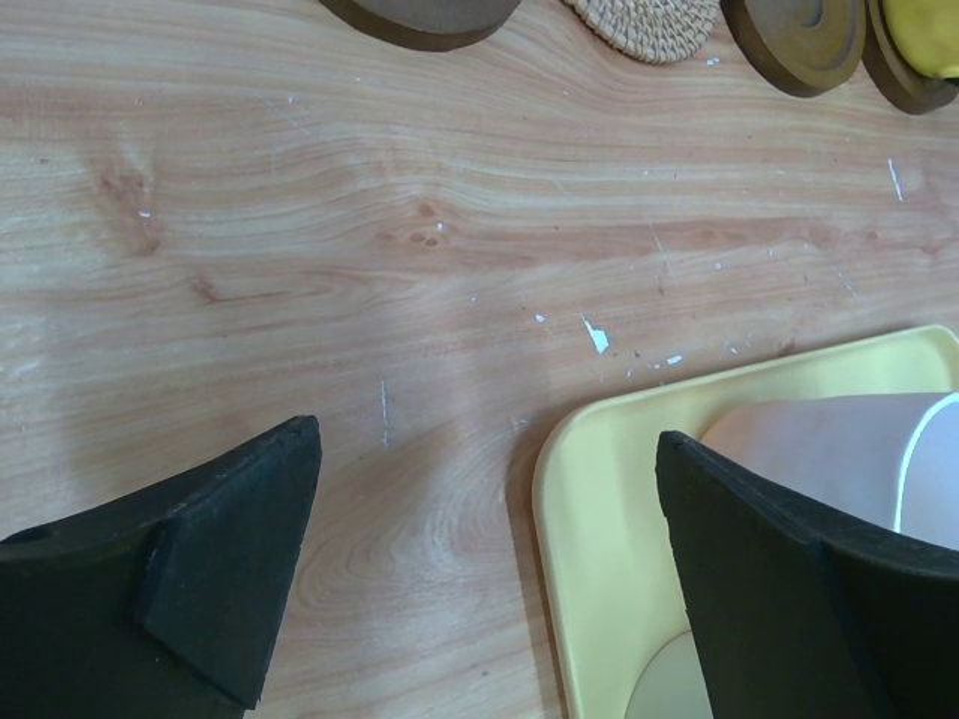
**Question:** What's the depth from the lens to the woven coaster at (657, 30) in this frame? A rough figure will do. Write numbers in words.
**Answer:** two hundred fifty-eight millimetres

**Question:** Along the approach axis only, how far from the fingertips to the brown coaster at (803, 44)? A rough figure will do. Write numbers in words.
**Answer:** two hundred forty-five millimetres

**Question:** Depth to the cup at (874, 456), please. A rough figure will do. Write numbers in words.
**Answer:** one hundred seventy-nine millimetres

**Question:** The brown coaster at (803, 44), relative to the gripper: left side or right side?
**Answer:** right

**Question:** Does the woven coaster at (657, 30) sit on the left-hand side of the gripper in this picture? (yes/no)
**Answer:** no

